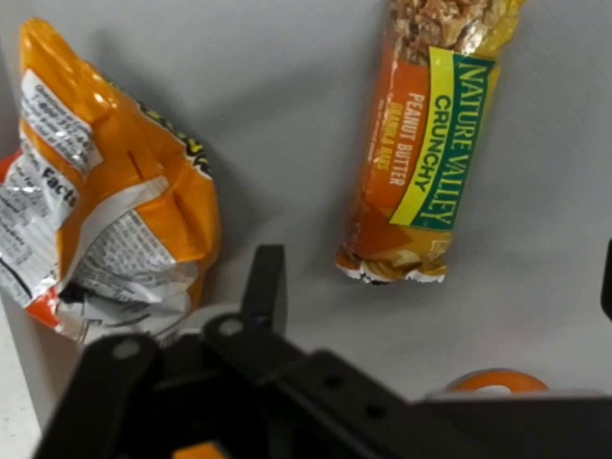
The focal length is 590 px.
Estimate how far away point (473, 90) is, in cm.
20.0
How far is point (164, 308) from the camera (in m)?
0.219
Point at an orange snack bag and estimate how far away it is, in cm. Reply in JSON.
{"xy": [150, 189], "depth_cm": 20.7}
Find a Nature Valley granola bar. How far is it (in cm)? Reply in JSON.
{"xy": [431, 132], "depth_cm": 20.4}
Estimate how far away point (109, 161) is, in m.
0.199
